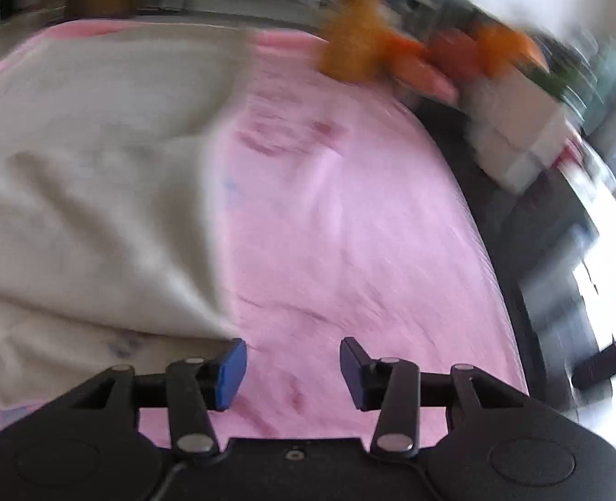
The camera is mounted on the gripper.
Point (134, 136) has a depth from the camera of 245 millimeters.
Point (161, 29) sits 400 millimeters from the camera.
The distance from the camera to point (64, 218) is 180 millimeters.
